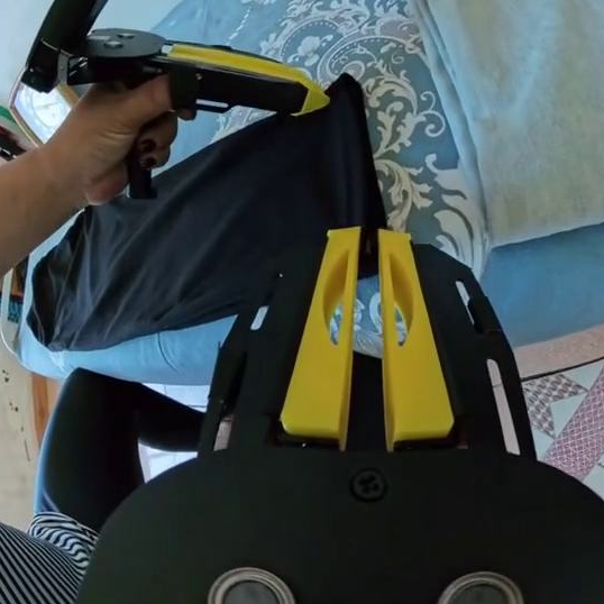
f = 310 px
[request] How far does the camera sit from pixel (516, 151)?
[a] 0.395 meters
[b] 0.181 meters
[reply] [b]
[request] How far does the camera sit from pixel (515, 78)?
[a] 0.183 meters
[b] 0.106 meters
[c] 0.061 meters
[d] 0.035 meters
[reply] [a]
[request] How far does the camera sit from pixel (367, 83)?
[a] 0.327 meters
[b] 0.496 meters
[c] 0.142 meters
[d] 0.215 meters
[reply] [a]
[request] How far does the camera sit from pixel (130, 351)?
[a] 0.218 meters
[b] 0.344 meters
[c] 0.545 meters
[reply] [c]
[request] How far does the camera sit from pixel (431, 221)?
[a] 0.159 meters
[b] 0.450 meters
[c] 0.267 meters
[d] 0.094 meters
[reply] [c]
[request] How far does the camera sit from pixel (414, 55)?
[a] 0.159 meters
[b] 0.544 meters
[c] 0.294 meters
[d] 0.086 meters
[reply] [c]
[request] the camera and pixel (159, 319) more than 0.3 meters apart?
[a] Yes
[b] No
[reply] [a]
[request] If you stretched a string from pixel (367, 83) straight to pixel (414, 55), how long would it be?
[a] 0.073 meters
[b] 0.044 meters
[reply] [a]
